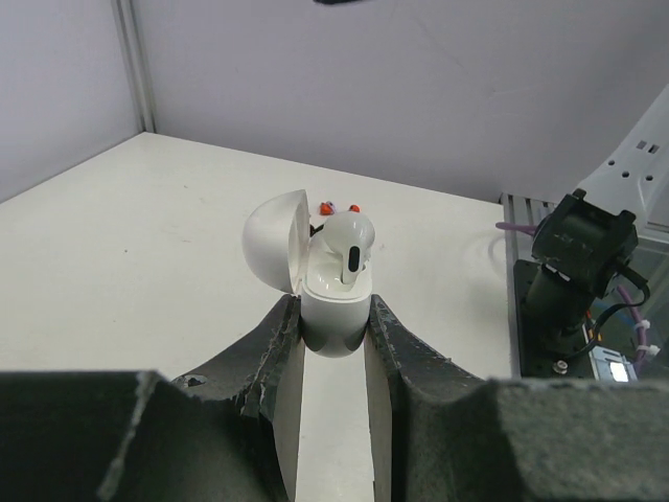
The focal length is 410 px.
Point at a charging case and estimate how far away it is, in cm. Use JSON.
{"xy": [296, 264], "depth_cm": 11.8}
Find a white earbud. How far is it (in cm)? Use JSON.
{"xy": [347, 230], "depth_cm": 12.5}
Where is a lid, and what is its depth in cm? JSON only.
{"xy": [275, 235], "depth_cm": 11.3}
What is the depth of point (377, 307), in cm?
12.7
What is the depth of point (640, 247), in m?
0.65
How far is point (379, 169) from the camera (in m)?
0.77
